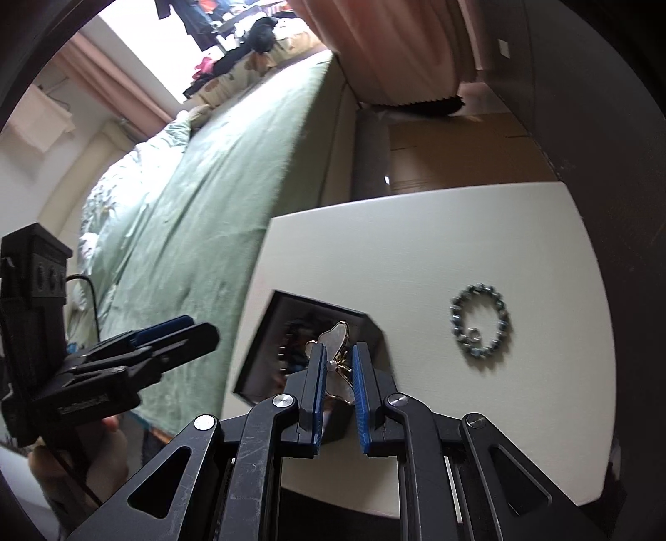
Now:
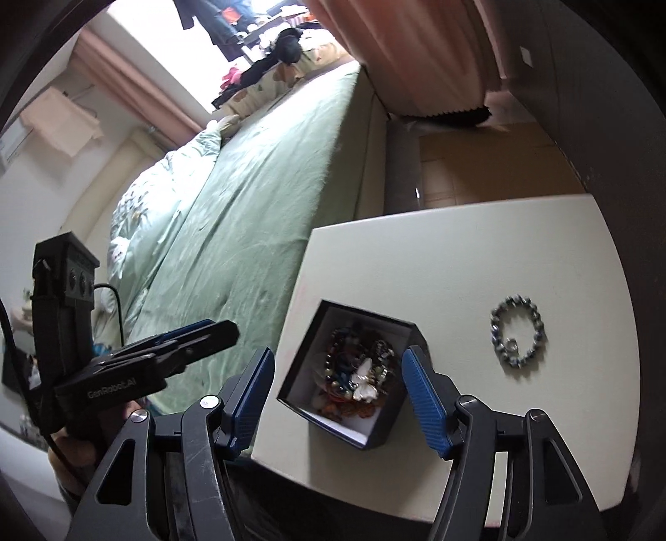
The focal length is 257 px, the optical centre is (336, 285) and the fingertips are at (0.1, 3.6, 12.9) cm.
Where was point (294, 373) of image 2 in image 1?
[249, 366]
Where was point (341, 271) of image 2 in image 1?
[297, 260]
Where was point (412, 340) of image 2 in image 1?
[364, 329]
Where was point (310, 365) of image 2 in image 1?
[265, 357]
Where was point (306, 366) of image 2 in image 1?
[261, 358]
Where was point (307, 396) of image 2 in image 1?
[264, 389]
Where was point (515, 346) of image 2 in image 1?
[478, 336]
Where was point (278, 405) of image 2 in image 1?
[234, 399]
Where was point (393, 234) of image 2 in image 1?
[352, 222]
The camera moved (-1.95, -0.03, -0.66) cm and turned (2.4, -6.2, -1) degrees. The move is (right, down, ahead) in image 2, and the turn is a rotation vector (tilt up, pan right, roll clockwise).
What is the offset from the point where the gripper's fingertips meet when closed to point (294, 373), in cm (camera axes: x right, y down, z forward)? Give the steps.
Same point in image 1: (249, 366)
Lens distortion: too large to triangulate
Estimated depth ≈ 24.2 cm
Right of the camera ≈ -4.2 cm
Down from the camera ≈ 8.6 cm
From the fingertips = (right, down, depth) - fingertips = (-4.2, 8.6, 24.2) - (0.1, 3.6, 12.9) = (-4.3, 5.0, 11.3) cm
Between the fingers? no
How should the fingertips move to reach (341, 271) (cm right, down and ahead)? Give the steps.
Same point in image 1: (297, 260)
Lens distortion: small
Without the rotation = (297, 260) rotated by (-2.4, 6.2, 1) degrees = (326, 271)
Disparity in x = 326 - 341 = -15 px
Pixels from centre = 326 - 336 = -10 px
Depth = (focal length × move right - pixels from centre × move ahead) / disparity = (257 × (-1.95) - (-10) × (-0.66)) / (-15) = (-501.15 - 6.6) / (-15) = -507.75 / (-15) = 33.9 cm
Right of the camera = (x - centre x) × depth / focal length = (341 - 336) × 33.9 / 257 = 0.7 cm
Down from the camera = (y - centre y) × depth / focal length = (271 - 285) × 33.9 / 257 = -1.8 cm
From the fingertips = (right, down, depth) - fingertips = (0.7, -1.8, 33.9) - (0.1, 3.6, 12.9) = (0.6, -5.4, 21.0) cm
Between the fingers? no
